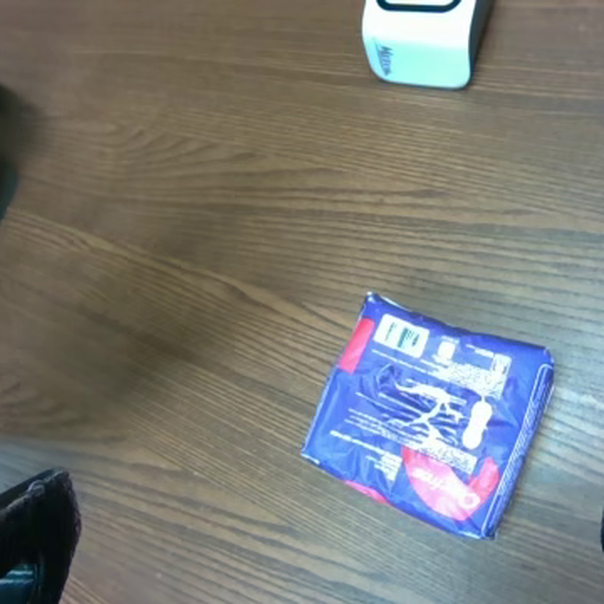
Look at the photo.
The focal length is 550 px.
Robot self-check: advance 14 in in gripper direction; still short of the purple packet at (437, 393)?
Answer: no
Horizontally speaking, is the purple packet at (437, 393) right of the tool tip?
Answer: yes
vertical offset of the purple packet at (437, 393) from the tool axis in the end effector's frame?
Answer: down by 4.7 in
